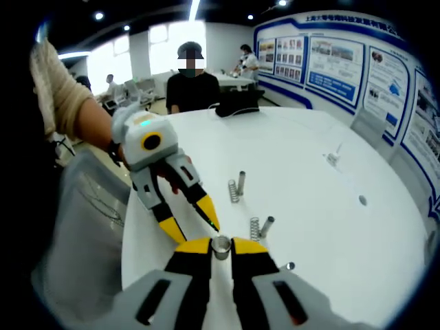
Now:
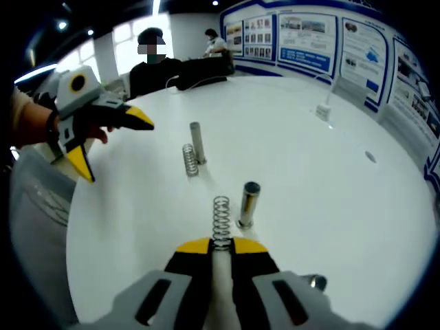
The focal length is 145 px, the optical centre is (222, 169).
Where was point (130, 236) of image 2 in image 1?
[191, 236]
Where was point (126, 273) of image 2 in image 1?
hidden
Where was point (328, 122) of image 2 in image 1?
[336, 168]
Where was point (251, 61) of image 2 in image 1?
[280, 81]
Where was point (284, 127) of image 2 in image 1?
[298, 172]
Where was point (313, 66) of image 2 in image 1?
[339, 94]
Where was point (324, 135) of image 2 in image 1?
[328, 181]
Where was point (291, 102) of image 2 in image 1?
[310, 144]
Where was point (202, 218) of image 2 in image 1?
[239, 229]
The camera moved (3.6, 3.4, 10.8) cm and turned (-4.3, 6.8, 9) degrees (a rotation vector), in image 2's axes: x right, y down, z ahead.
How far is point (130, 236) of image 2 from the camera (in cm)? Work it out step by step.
In image 1: (191, 236)
Lens distortion: too large to triangulate
Depth by eye ≈ 11.9 cm
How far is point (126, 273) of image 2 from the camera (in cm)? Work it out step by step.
In image 1: hidden, so can't triangulate
Depth by eye ≈ 9.0 cm
